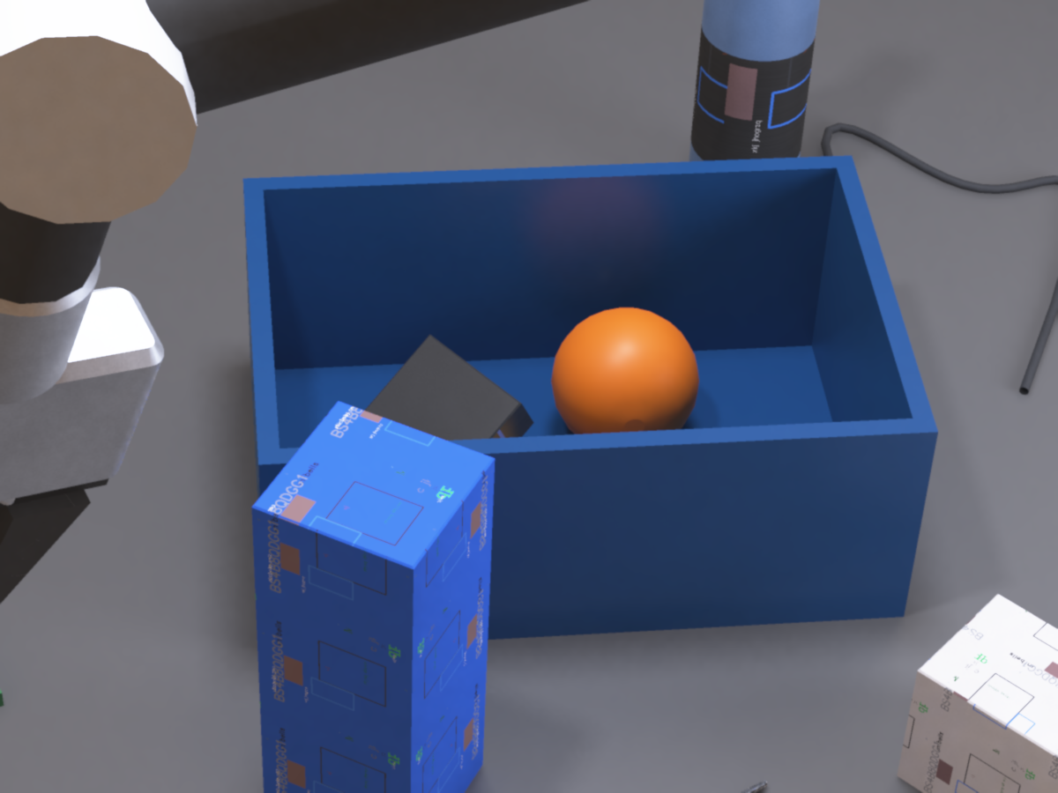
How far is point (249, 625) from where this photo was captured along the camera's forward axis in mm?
1308

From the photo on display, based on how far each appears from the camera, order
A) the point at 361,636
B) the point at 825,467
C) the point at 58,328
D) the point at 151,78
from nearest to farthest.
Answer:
the point at 151,78
the point at 58,328
the point at 361,636
the point at 825,467

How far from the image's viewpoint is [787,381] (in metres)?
1.443

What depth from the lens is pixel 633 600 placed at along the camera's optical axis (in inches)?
51.16

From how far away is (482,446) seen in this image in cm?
122.9

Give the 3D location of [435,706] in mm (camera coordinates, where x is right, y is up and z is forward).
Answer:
(-38, -128, 1159)

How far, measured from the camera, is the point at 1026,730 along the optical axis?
1.184 meters

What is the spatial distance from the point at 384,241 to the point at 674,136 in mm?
271

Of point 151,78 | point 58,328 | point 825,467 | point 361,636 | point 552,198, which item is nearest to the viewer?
point 151,78

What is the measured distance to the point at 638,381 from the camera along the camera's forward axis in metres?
1.349

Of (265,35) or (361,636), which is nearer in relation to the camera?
(265,35)

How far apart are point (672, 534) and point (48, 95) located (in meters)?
0.637

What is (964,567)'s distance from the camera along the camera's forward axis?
135.3 cm

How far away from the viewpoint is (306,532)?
1.092m

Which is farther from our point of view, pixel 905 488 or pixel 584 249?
pixel 584 249

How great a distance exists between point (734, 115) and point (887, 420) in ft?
0.938

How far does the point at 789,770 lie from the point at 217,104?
0.629 m

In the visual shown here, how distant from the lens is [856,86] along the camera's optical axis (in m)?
1.638

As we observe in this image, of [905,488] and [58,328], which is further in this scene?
[905,488]

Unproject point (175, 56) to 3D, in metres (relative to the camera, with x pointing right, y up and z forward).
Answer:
(-0.086, 0.083, 0.685)

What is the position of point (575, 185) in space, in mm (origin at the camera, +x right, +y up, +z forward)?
(23, 103, 1374)

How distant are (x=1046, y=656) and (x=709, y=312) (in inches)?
11.95

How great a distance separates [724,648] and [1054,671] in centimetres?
16.8
